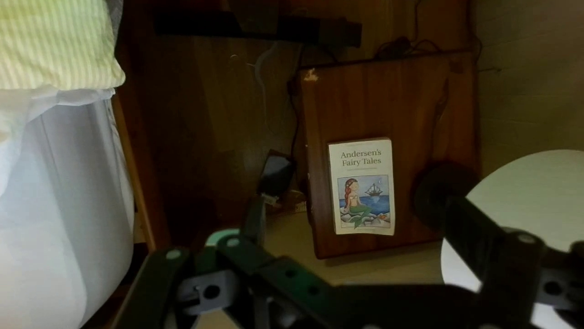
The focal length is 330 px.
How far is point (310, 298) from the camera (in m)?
0.082
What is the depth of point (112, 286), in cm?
61.4
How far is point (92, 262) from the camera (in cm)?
53.8
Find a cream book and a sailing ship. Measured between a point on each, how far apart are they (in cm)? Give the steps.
Cream book: pixel (359, 158), depth ≈ 68.6 cm
Sailing ship: pixel (374, 191), depth ≈ 69.7 cm
Gap in the image plane ≈ 7.6 cm
Depth gap = 69.7 − 68.6 = 1.1 cm
Distance = √(gap in the image plane² + depth gap²) = √(7.6² + 1.1²) = 7.7 cm
